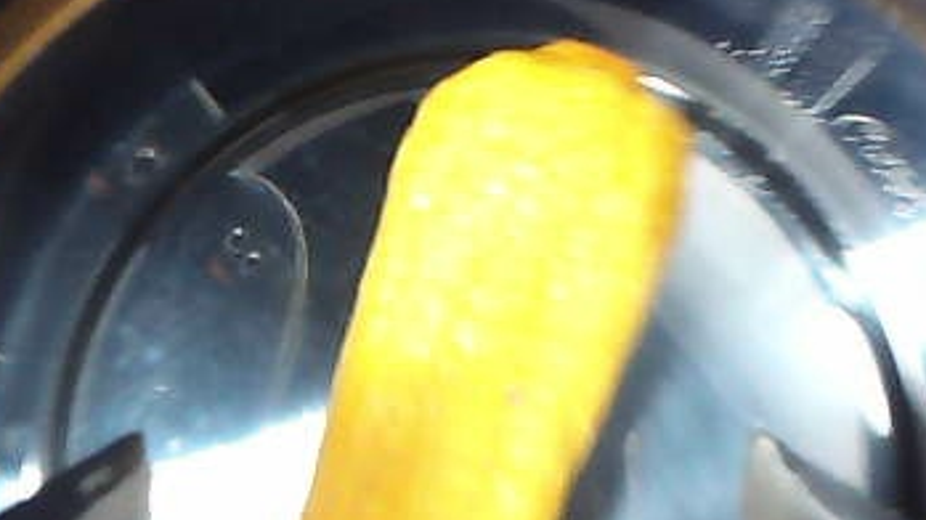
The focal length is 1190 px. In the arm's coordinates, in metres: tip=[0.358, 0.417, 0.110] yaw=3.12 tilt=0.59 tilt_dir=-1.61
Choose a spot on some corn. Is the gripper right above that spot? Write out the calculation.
Corn: at (473, 425)
Spot straight below the gripper: (449, 464)
Error right in the image ~ 0.003 m
Error up in the image ~ 0.005 m
Image right, in the arm's axes = (cos(yaw), sin(yaw)) = (cos(3.12), sin(3.12)) = (-1.000, 0.022)
Image up, in the arm's axes = (-sin(yaw), cos(yaw)) = (-0.022, -1.000)
Move = error right * image right + error up * image up = 0.003 * (-1.000, 0.022) + 0.005 * (-0.022, -1.000) = (-0.003, -0.005) m
Goal = tip + move = (0.358, 0.417) + (-0.003, -0.005) = (0.355, 0.412) m
Distance to move = sqrt((-0.003)**2 + (-0.005)**2) = 0.006 m
Lined up (within 0.02 m)? 0.006 < 0.02, so yes
